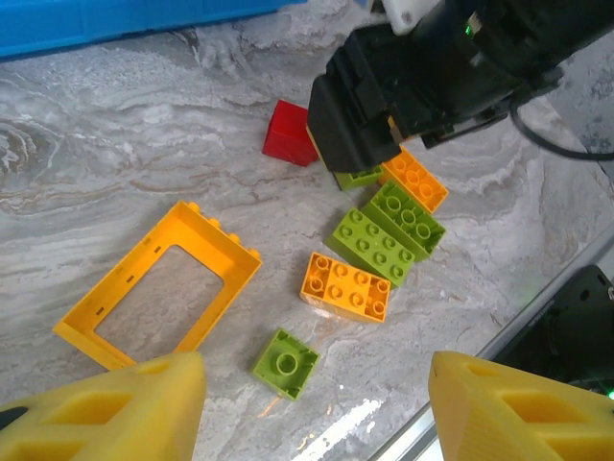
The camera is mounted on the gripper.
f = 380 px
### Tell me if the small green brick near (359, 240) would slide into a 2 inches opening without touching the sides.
yes

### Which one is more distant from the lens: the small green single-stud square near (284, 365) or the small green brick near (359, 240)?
the small green brick

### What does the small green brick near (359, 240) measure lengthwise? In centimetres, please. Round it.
roughly 6 centimetres

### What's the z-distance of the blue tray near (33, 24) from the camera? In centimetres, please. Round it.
roughly 23 centimetres

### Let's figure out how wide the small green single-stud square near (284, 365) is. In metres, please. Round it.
roughly 0.03 metres

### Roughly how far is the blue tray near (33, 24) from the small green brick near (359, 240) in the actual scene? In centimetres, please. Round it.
roughly 25 centimetres

